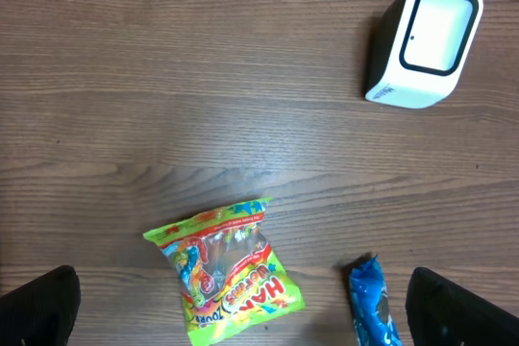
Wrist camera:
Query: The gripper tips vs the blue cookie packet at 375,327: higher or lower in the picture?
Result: The gripper tips are higher in the picture.
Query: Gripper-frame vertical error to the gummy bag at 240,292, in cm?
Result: It's 20 cm down in the gripper's frame.
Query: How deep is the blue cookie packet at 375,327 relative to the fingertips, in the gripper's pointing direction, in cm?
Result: Close to 17 cm.
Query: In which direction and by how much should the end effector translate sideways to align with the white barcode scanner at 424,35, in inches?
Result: That's 8 in right.
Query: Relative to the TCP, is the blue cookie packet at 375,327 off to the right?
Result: Yes
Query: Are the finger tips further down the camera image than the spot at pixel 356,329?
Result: No.
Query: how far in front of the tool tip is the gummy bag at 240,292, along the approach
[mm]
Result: That'd be 188 mm.
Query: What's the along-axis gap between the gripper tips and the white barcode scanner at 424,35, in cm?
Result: I'd say 30 cm.
